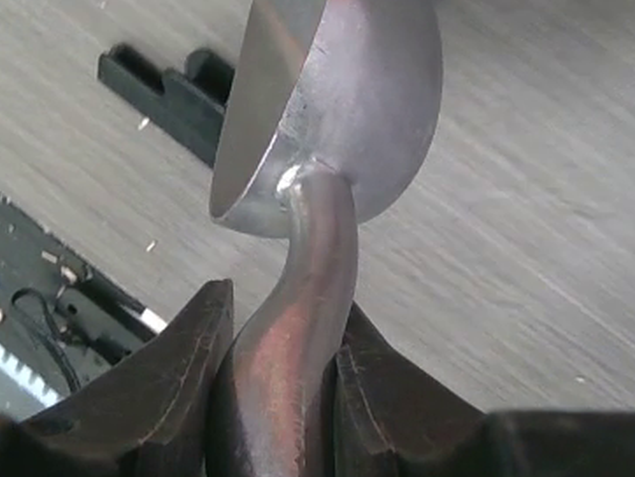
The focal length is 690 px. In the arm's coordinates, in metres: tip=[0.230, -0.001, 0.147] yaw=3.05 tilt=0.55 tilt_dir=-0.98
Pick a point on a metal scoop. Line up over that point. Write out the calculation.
Metal scoop: pixel (330, 121)
Spot straight below the gripper: (410, 118)
Gap right in the picture ~ 0.006 m (measured in the arm's xy plane; from this camera angle, the point appears left of the landing spot)
Gap up in the picture ~ 0.036 m
Picture right, in the arm's axes = (cos(yaw), sin(yaw)) = (cos(3.05), sin(3.05)) = (-0.996, 0.091)
Picture up, in the arm's axes = (-sin(yaw), cos(yaw)) = (-0.091, -0.996)
Move = gap right * picture right + gap up * picture up = 0.006 * (-0.996, 0.091) + 0.036 * (-0.091, -0.996) = (-0.009, -0.035) m
New position = tip + move = (0.230, -0.001) + (-0.009, -0.035) = (0.221, -0.036) m
Length of the move = sqrt((-0.009)**2 + (-0.035)**2) = 0.036 m
Lined up before the move (within 0.02 m)? 0.036 >= 0.02, so no
